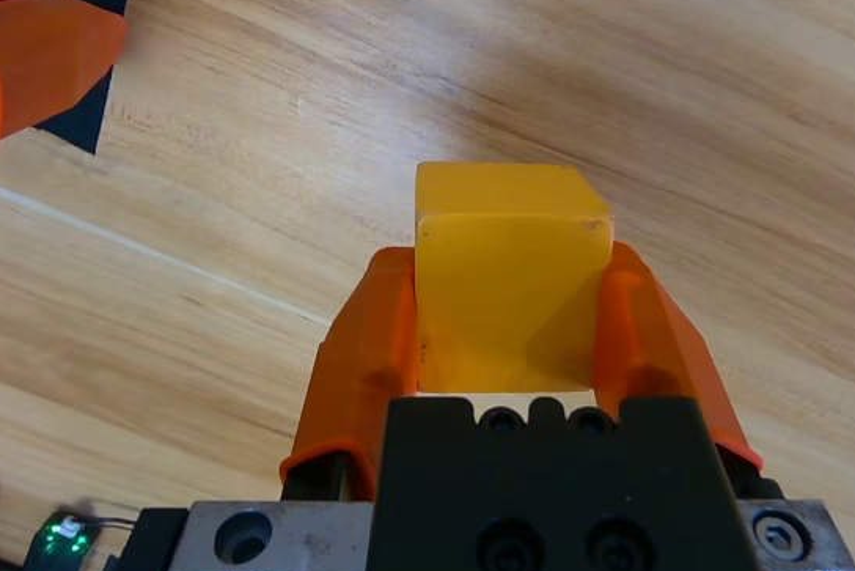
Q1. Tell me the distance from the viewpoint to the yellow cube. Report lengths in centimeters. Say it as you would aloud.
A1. Twelve centimetres.

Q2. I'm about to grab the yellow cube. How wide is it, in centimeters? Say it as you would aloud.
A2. Four centimetres.

